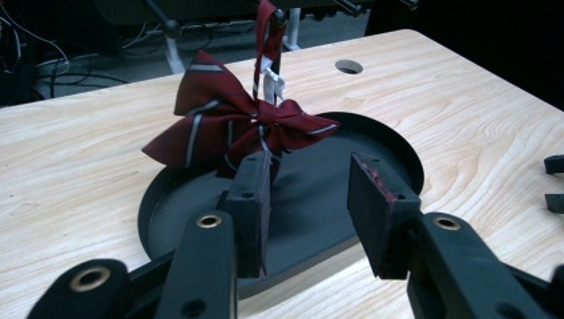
The depth at the point at (365, 213) is 91 mm.
The camera sees the point at (99, 226) at a depth of 270 mm.
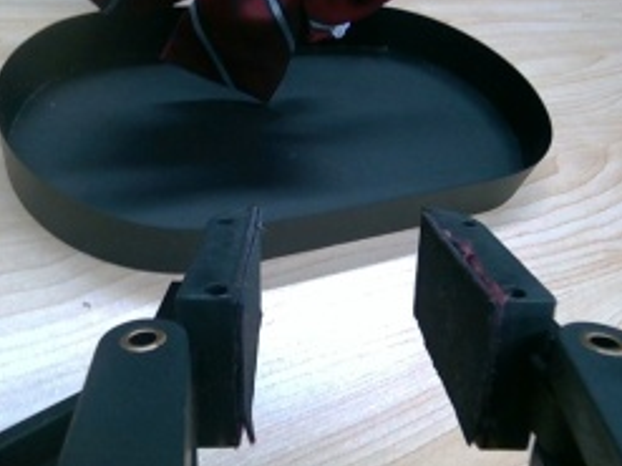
The depth at the oval tray at (56, 210) is 206 mm.
The camera sees the point at (101, 318) at a depth of 203 mm.
